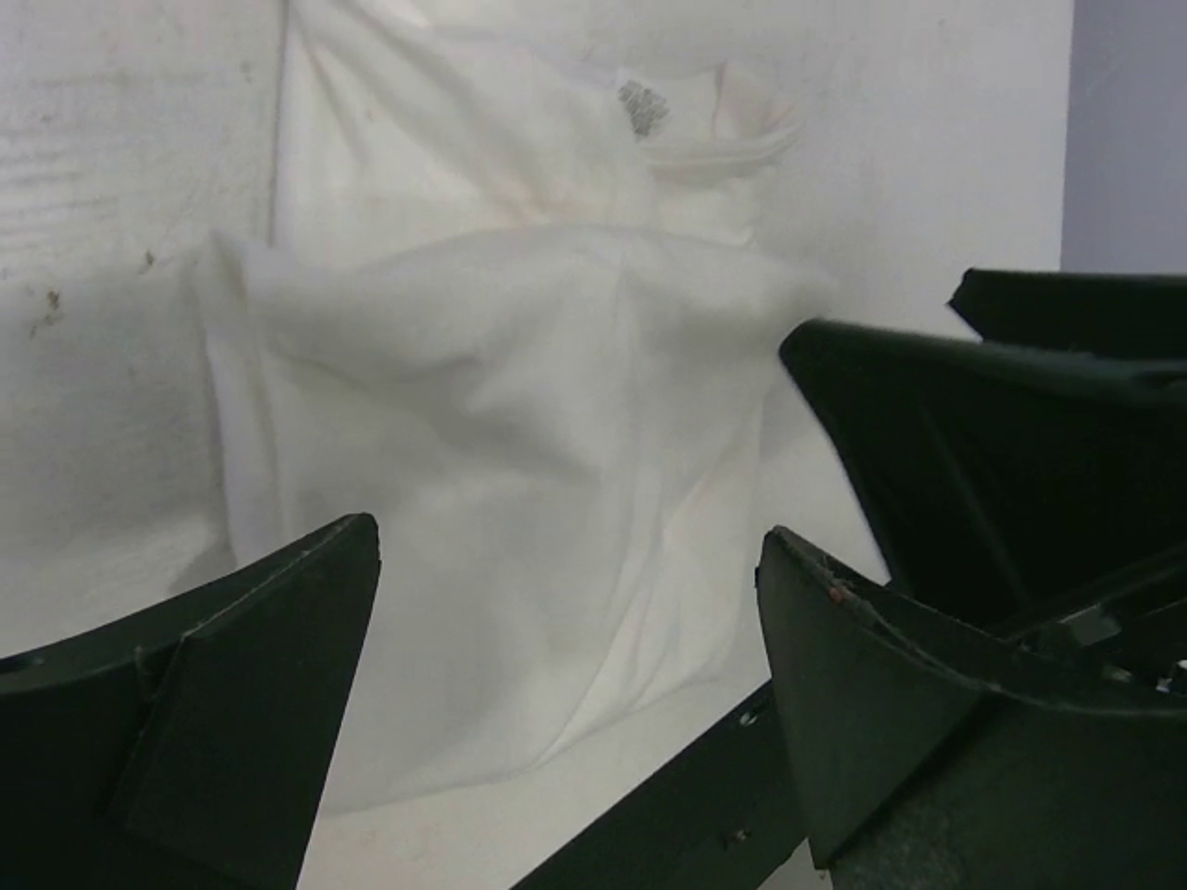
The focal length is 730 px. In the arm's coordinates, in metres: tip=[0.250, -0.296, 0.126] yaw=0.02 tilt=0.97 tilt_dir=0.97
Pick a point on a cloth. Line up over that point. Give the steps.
Cloth: pixel (501, 427)
Going straight down, the gripper lands at: (410, 484)
Offset right in the image ≈ 0.022 m
Offset up in the image ≈ 0.016 m
Image right, in the arm's axes = (cos(yaw), sin(yaw)) = (cos(0.02), sin(0.02)) = (1.000, 0.020)
Image up, in the arm's axes = (-sin(yaw), cos(yaw)) = (-0.020, 1.000)
Move = offset right × image right + offset up × image up = 0.022 × (1.000, 0.020) + 0.016 × (-0.020, 1.000) = (0.022, 0.016) m
Target = tip + move = (0.250, -0.296) + (0.022, 0.016) = (0.272, -0.280) m
Length of the move = √(0.022² + 0.016²) = 0.027 m
Lined up before moving (within 0.02 m)? 0.027 ≥ 0.02, so no
